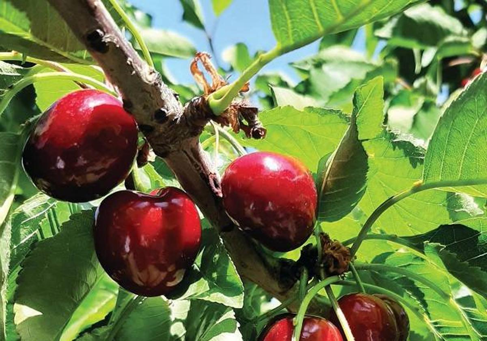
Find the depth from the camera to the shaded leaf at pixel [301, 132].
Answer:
29.1 centimeters
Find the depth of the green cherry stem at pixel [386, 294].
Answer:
26.9 centimeters
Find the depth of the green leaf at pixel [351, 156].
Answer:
25.2 centimeters
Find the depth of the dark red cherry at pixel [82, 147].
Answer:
23.5 centimeters
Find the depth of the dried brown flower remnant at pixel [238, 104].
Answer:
24.5 centimeters
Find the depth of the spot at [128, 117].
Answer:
23.7 centimeters
